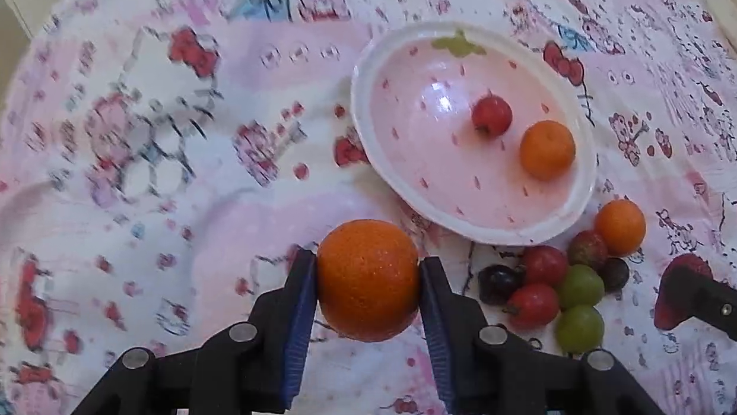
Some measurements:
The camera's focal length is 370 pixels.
**Question:** Would you say the small red round fruit at pixel (491, 114) is narrower than 0.7 inches?
**Answer:** no

**Question:** which way must the small orange tangerine travel sideways to end up centred in the photo?
**Answer:** left

**Question:** Toward which side of the frame must the large round orange at pixel (368, 288) be moved to get to the small orange tangerine? Say left or right.
**Answer:** right

**Question:** With the small red round fruit at pixel (491, 114) as the reference, is the large round orange at pixel (368, 288) to its left or right in the image?
**Answer:** left

**Question:** If the large round orange at pixel (368, 288) is your reference, is the small orange tangerine up or down in this image?
**Answer:** up

**Question:** If someone dragged the large round orange at pixel (368, 288) to the small red round fruit at pixel (491, 114), would that drag bring the object closer to the camera or farther from it?
**Answer:** farther

